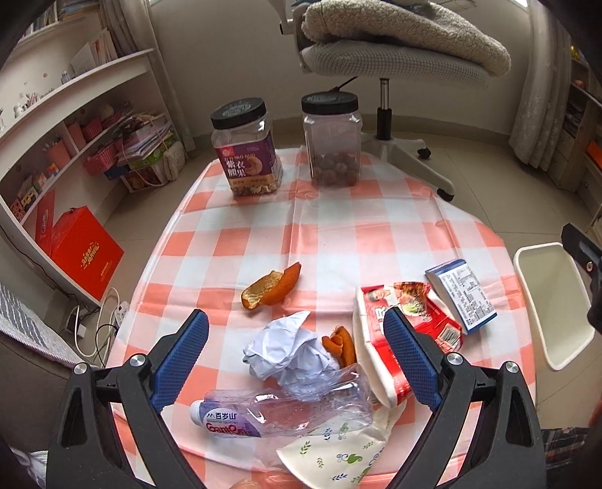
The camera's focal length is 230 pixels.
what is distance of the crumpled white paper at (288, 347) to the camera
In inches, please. 7.1
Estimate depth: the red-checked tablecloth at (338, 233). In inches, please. 13.3
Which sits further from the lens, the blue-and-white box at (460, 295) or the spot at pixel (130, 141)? spot at pixel (130, 141)
